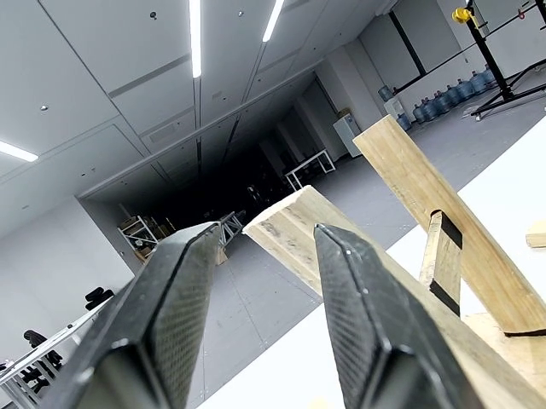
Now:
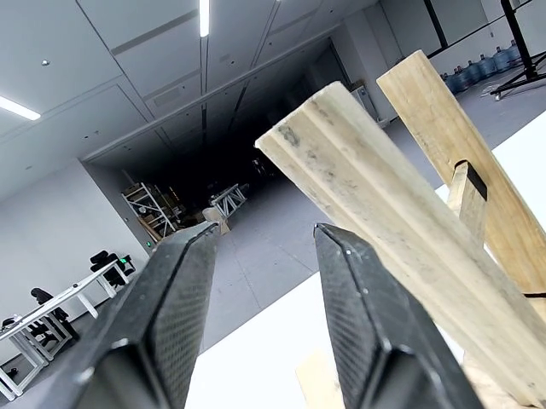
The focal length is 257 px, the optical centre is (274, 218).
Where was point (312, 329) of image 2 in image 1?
[318, 370]
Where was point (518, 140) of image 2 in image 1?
[499, 167]
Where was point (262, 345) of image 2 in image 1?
[268, 390]
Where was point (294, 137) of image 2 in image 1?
moved
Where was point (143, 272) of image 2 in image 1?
on the gripper
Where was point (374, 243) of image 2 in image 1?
hidden
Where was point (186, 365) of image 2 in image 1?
on the gripper
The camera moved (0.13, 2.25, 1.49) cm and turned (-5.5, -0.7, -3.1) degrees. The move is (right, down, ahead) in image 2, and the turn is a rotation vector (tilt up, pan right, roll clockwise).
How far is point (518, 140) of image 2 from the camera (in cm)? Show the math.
In image 1: (499, 167)
Lens distortion: small
Corrected for the turn = (499, 167) rotated by (5.5, 0.7, 3.1) degrees = (513, 153)
Shift in y = 153 - 140 = 13 px
Pixels from centre = 153 - 218 = -65 px
Depth = (focal length · move down - pixels from centre · move ahead) / shift = (257 · 2.25 - (-65) · 1.49) / 13 = (578.25 - (-96.85)) / 13 = 675.1 / 13 = 51.9 cm
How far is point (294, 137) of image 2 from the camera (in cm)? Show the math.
In image 1: it moved, so can't triangulate
Estimated depth ≈ 10.8 cm
